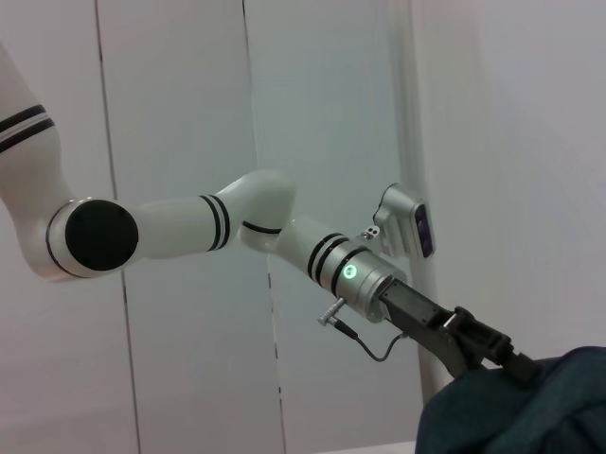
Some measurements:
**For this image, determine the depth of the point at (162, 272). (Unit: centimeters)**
139.8

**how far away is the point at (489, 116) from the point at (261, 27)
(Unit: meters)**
0.671

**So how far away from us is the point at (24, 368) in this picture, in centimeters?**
135.6

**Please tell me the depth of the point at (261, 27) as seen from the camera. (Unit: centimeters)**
141.6

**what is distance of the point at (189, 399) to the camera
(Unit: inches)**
55.2

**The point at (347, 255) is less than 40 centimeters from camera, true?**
No.

